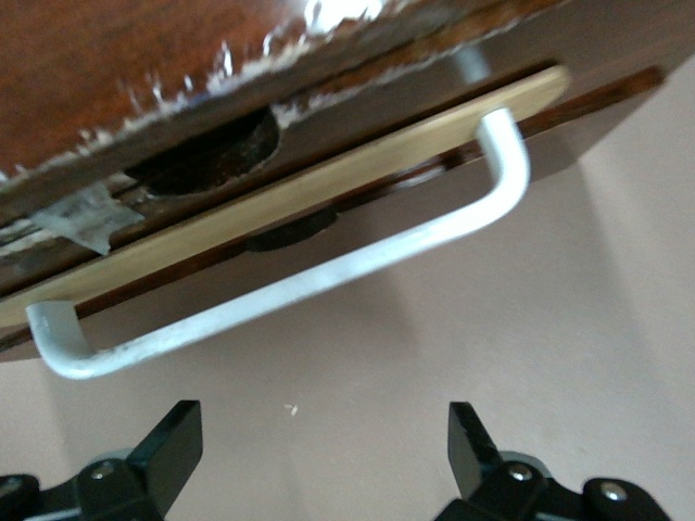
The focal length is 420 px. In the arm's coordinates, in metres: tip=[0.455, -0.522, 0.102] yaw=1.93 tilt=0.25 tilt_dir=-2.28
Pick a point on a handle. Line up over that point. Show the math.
Handle: pixel (66, 352)
Going straight down, the gripper lands at: (356, 382)
Gap right in the picture ≈ -0.076 m
Gap up in the picture ≈ 0.031 m
Picture right, in the arm's axes = (cos(yaw), sin(yaw)) = (cos(1.93), sin(1.93)) = (-0.352, 0.936)
Picture up, in the arm's axes = (-sin(yaw), cos(yaw)) = (-0.936, -0.352)
Move = gap right × picture right + gap up × picture up = -0.076 × (-0.352, 0.936) + 0.031 × (-0.936, -0.352) = (-0.002, -0.082) m
Goal = tip + move = (0.455, -0.522) + (-0.002, -0.082) = (0.453, -0.604) m
Distance to move = √((-0.002)² + (-0.082)²) = 0.082 m
Lined up to begin with (within 0.02 m)? 0.082 ≥ 0.02, so no
